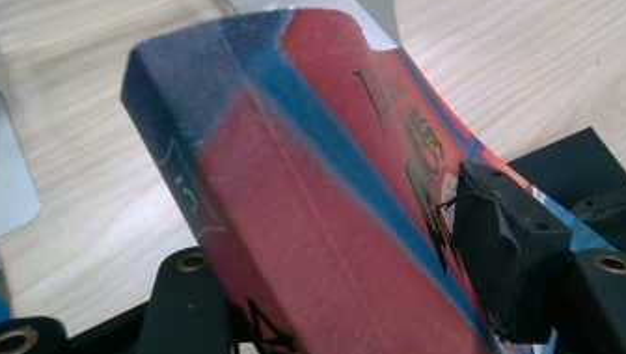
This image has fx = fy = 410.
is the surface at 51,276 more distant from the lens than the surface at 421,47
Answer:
No.
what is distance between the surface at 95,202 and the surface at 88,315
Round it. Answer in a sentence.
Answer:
The vector from the surface at 95,202 to the surface at 88,315 has a length of 0.06 metres.
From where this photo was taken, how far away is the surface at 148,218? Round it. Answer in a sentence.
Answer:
In this image, the depth of the surface at 148,218 is roughly 0.24 metres.
